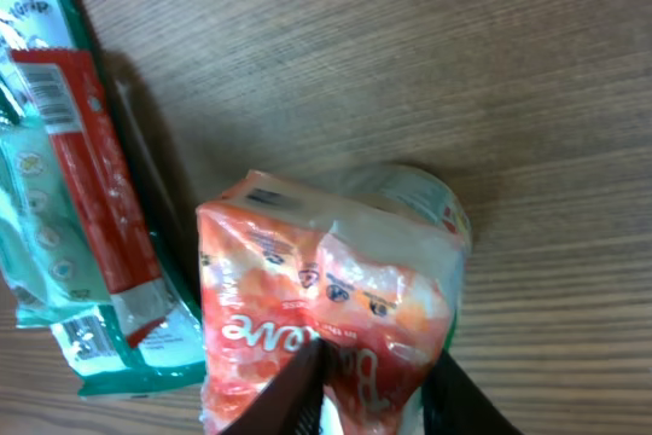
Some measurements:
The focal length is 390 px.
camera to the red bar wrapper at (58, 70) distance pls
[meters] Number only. 0.184
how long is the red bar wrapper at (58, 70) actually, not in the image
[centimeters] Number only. 14.7
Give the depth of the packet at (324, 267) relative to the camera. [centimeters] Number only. 8.1
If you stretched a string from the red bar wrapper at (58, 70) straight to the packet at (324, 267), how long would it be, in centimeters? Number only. 19.1
